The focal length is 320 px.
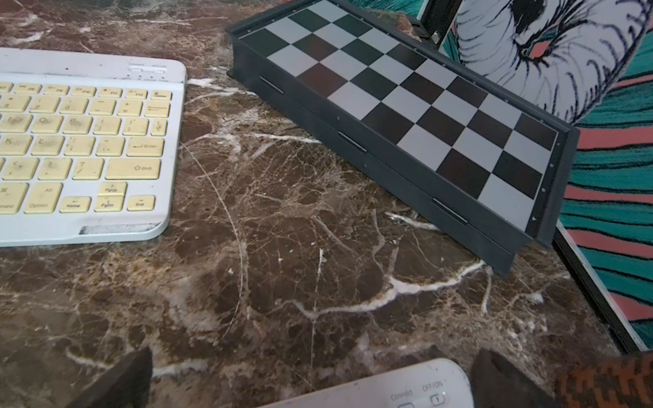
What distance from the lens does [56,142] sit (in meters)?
0.190

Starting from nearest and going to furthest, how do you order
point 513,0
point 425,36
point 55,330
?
point 55,330 < point 513,0 < point 425,36

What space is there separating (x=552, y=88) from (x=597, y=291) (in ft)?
0.539

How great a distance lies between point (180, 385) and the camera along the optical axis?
14.5 cm

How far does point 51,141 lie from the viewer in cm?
18.9

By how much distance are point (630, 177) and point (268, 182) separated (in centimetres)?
25.9

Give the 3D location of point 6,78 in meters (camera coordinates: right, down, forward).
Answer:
(-0.226, -0.082, 0.210)

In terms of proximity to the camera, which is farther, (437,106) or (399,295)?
(437,106)

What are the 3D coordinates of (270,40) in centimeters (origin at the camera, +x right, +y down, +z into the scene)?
(-4.4, -11.8, 24.1)

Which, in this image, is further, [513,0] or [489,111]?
[513,0]

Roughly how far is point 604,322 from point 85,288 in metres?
0.319

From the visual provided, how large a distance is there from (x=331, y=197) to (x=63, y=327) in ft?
0.512

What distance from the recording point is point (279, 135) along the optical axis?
9.50 inches

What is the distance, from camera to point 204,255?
0.179 m

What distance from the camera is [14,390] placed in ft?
0.426

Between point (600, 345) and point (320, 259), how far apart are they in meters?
0.181

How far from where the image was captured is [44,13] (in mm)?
257

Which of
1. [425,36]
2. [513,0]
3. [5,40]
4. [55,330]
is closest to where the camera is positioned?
[55,330]

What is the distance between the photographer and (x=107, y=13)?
0.910 ft

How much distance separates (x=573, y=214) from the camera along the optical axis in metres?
0.278

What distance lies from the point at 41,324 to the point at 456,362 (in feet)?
0.672

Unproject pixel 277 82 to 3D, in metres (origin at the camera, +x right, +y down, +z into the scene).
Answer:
(-0.037, -0.086, 0.236)
